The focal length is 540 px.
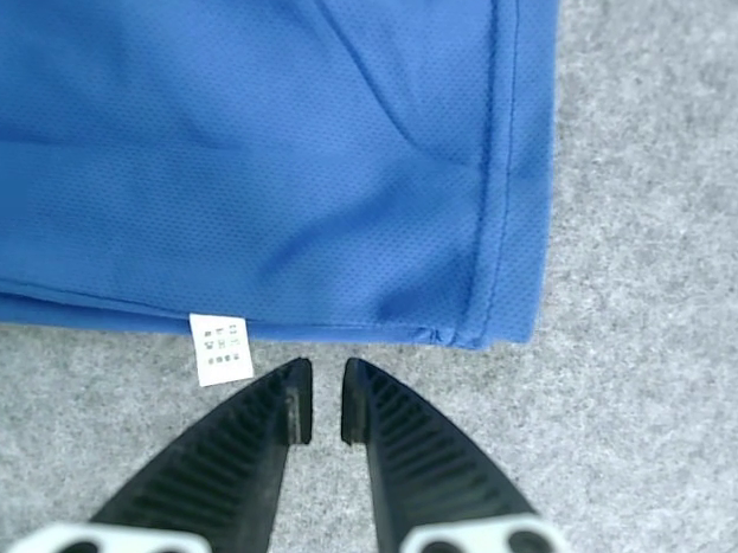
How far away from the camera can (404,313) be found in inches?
5.97

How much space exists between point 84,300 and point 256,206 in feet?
0.171

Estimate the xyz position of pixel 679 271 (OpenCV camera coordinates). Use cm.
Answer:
(9.4, -0.1, 16.5)

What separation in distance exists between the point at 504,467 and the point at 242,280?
10.1 centimetres

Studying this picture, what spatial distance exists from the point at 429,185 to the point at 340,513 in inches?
4.14

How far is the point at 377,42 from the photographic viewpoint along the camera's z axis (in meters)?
0.145

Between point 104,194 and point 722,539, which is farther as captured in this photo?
point 722,539

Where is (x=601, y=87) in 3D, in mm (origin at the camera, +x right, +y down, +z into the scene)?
(66, -54, 153)

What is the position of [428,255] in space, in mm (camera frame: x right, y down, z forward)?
(16, -6, 149)

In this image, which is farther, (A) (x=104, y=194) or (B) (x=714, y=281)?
(B) (x=714, y=281)

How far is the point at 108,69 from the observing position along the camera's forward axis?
0.141 metres

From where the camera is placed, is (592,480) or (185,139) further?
(592,480)

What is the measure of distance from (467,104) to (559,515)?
13.2cm

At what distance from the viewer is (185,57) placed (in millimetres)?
142

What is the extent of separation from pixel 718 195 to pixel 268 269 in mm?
134

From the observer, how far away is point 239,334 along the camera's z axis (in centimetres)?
15.2

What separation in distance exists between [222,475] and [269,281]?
69mm

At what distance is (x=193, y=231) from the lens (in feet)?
0.480

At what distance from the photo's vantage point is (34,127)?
14.2 cm

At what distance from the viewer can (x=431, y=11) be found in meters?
0.145

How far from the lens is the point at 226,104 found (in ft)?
0.475
